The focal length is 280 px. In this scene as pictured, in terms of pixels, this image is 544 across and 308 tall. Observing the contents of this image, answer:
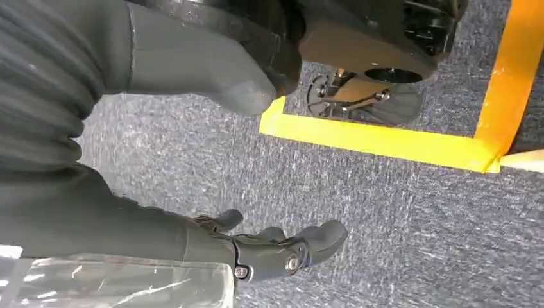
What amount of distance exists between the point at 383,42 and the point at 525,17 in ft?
0.65

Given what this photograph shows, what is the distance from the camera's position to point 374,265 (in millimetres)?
301

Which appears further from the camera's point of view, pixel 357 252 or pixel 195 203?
pixel 195 203

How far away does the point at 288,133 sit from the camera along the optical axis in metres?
0.38

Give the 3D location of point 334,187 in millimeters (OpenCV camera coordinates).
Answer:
(75, 38, 337)

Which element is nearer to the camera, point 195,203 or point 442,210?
point 442,210

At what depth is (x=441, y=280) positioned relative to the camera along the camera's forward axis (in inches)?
10.28

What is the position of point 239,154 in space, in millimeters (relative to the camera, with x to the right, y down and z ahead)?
(-52, -2, 438)

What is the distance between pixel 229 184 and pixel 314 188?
0.510 feet

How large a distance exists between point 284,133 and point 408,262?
0.21m

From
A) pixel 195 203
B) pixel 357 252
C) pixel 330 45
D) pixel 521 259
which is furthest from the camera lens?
pixel 195 203

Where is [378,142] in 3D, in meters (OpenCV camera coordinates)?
(0.117, -0.015, 0.307)

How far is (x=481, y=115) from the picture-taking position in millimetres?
257

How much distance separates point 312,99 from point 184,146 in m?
0.28

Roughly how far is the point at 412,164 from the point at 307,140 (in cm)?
12.9

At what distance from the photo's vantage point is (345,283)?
1.050 feet

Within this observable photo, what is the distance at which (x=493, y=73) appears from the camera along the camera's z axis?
25.1 cm

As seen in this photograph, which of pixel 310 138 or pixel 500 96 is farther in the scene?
pixel 310 138

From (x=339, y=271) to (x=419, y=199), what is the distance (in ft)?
0.41

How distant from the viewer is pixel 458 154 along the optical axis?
26.2cm

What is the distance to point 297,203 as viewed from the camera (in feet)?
1.21

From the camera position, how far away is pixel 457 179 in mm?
262

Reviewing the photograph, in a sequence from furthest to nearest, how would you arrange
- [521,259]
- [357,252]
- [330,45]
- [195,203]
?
[195,203] > [357,252] > [521,259] > [330,45]
